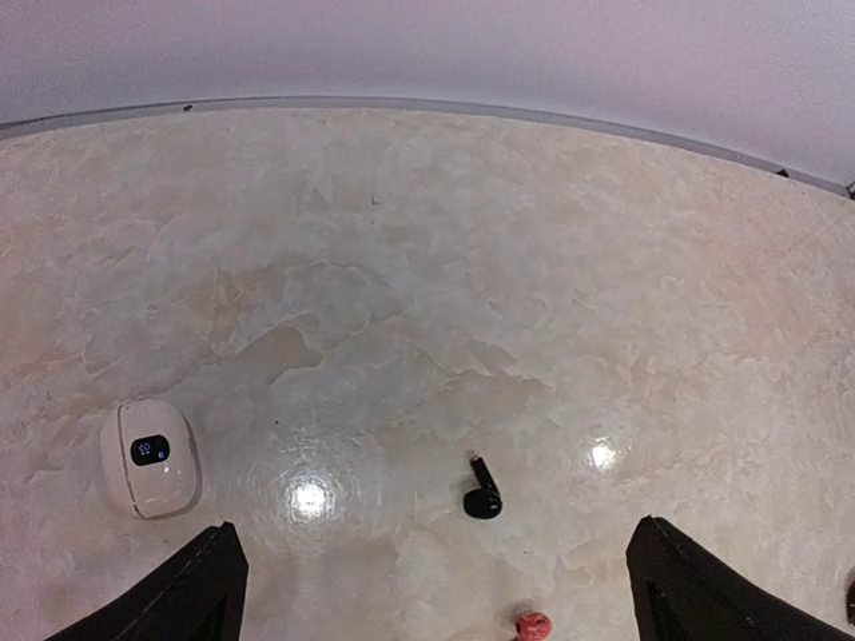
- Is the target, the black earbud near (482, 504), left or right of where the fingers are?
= right
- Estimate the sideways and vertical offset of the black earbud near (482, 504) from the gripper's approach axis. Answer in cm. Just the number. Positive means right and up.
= (2.5, -8.4)
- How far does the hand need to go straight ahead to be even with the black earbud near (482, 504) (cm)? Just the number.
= 9.0
